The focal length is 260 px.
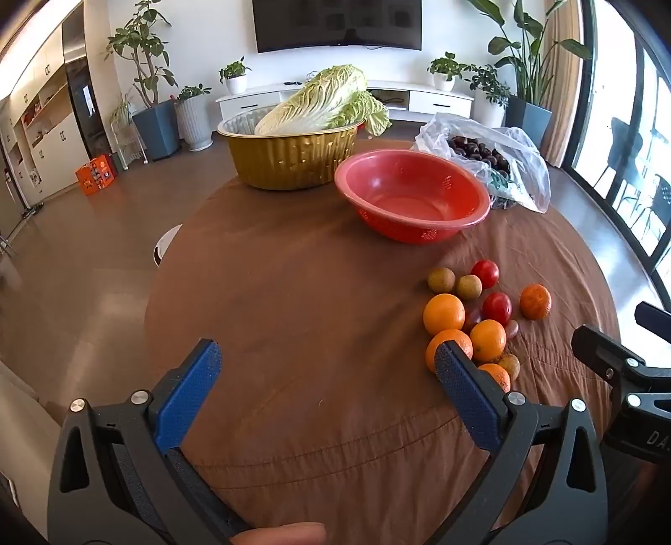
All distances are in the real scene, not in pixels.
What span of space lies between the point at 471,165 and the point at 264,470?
424 millimetres

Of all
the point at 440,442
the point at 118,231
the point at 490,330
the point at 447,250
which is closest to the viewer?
the point at 440,442

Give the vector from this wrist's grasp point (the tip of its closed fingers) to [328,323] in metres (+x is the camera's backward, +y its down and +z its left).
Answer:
(-0.094, 0.013, -0.001)

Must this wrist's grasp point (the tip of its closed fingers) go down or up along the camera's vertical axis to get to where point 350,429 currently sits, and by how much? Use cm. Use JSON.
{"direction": "down", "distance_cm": 8.1}

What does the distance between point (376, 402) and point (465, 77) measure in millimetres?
2374

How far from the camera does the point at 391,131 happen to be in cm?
179.3

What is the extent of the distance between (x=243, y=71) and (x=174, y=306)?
2.100m

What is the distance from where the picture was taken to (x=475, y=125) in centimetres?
35.5

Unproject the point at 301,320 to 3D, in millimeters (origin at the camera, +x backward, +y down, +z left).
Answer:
(-228, 46, 24)

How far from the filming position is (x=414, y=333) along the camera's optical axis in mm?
212

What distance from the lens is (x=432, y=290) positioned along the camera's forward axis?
0.243 metres

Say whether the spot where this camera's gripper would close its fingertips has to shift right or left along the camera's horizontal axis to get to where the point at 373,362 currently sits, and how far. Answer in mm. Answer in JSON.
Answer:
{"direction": "right", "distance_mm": 37}

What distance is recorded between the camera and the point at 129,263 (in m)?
1.035

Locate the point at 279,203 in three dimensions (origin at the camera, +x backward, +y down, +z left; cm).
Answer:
(-36.1, -9.5, 6.9)

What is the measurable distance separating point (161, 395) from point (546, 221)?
51.8cm

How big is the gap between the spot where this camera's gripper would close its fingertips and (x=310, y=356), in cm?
8.3

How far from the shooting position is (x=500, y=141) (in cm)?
33.9

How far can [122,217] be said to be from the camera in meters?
1.338

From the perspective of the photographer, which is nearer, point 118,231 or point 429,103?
point 118,231

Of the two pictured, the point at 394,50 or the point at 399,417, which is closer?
the point at 399,417

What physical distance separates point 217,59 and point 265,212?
7.187 feet

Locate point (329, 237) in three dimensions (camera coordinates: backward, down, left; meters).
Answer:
(-0.303, -0.037, -0.003)

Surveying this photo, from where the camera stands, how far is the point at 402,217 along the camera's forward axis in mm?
235

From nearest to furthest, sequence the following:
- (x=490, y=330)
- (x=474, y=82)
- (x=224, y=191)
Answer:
(x=490, y=330) < (x=224, y=191) < (x=474, y=82)

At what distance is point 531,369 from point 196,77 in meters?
2.601

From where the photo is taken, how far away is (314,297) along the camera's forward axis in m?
0.244

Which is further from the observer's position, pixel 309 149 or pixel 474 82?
pixel 474 82
